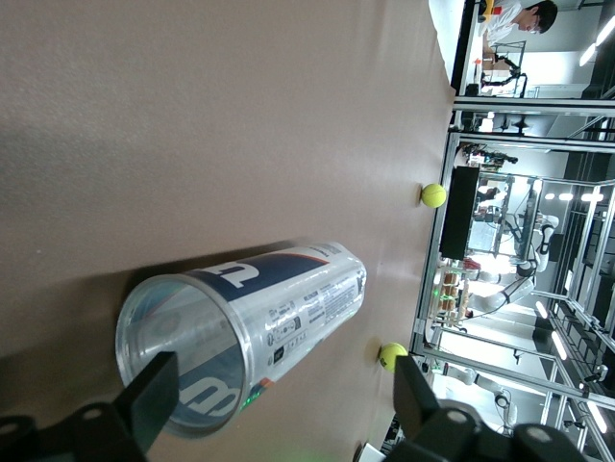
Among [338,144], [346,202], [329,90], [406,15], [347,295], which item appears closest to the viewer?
[347,295]

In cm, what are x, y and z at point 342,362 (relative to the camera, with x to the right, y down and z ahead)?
(5.0, 19.8, 57.8)

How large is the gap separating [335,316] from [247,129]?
141mm

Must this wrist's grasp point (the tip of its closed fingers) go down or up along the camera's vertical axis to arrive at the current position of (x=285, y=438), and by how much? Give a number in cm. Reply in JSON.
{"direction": "down", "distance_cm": 16.4}

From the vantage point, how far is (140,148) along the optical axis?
0.577 feet

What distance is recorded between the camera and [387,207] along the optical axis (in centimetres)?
68.8

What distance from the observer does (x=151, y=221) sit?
0.189 m

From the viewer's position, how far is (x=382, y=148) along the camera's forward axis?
22.87 inches

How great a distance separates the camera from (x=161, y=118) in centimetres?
18.4

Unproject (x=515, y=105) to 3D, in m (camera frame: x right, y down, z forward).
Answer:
(0.759, -0.480, 1.368)

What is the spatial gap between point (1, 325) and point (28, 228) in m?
0.036

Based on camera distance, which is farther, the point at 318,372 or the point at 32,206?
the point at 318,372

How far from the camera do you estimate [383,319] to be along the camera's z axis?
845 millimetres

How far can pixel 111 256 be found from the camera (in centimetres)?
17.1

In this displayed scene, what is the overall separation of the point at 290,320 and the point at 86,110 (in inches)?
5.45

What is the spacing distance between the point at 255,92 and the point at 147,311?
6.14 inches

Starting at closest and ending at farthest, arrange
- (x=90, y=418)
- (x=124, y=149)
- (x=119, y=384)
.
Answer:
(x=90, y=418) < (x=124, y=149) < (x=119, y=384)

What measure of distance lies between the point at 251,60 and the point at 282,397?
319 millimetres

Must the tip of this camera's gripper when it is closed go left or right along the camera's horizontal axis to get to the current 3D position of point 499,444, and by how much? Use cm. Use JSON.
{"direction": "right", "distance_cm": 6.2}

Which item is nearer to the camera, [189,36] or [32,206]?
[32,206]

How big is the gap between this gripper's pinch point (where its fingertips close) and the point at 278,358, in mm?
32

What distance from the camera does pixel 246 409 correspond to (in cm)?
31.7

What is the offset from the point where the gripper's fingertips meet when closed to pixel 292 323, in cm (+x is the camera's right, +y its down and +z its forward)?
(0.0, -1.3, 4.3)

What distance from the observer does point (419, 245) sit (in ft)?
3.957

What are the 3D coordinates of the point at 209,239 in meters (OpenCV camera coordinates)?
(-0.063, 0.003, 0.235)

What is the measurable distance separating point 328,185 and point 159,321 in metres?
0.250

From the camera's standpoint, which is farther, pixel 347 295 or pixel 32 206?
pixel 347 295
